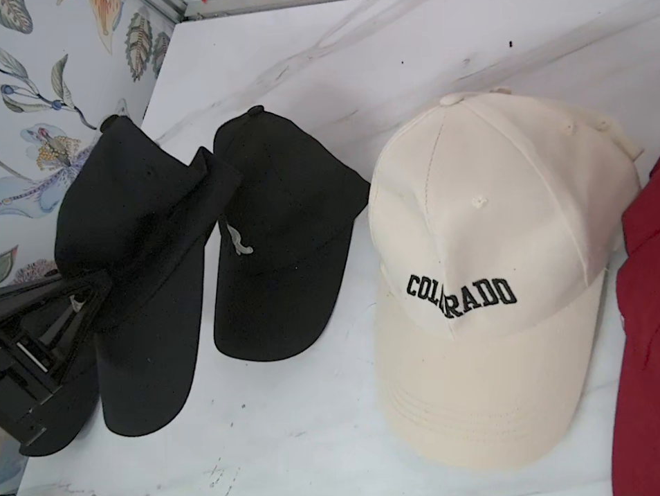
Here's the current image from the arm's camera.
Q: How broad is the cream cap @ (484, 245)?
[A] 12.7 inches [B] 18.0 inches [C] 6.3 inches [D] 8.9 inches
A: C
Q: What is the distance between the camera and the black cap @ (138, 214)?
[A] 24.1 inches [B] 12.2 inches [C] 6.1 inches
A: B
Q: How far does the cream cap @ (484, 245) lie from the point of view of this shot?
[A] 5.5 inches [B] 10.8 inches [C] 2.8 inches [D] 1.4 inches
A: B
